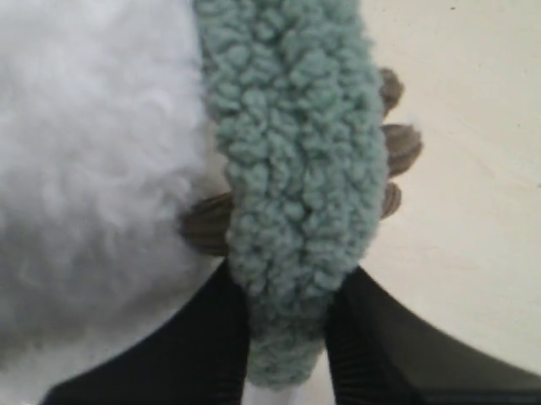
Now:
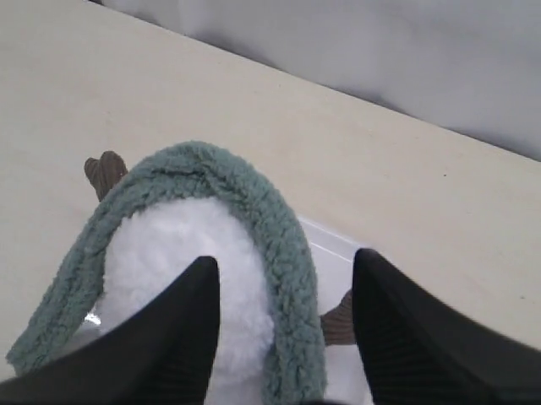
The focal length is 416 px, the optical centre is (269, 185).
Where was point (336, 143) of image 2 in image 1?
out of view
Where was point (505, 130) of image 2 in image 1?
out of view
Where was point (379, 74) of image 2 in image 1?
out of view
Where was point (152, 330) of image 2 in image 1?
on the gripper
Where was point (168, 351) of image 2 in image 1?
on the gripper
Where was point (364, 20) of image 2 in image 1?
out of view
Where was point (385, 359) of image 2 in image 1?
on the gripper
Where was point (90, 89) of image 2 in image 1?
out of view
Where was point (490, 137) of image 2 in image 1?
out of view
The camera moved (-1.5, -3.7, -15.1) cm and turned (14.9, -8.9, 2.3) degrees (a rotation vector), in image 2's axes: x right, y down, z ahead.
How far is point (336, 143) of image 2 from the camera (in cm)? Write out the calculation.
Same point in image 1: out of view, so can't triangulate
Depth by eye ≈ 47.0 cm
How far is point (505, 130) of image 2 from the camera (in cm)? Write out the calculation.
Same point in image 1: out of view, so can't triangulate
Depth by eye ≈ 45.3 cm
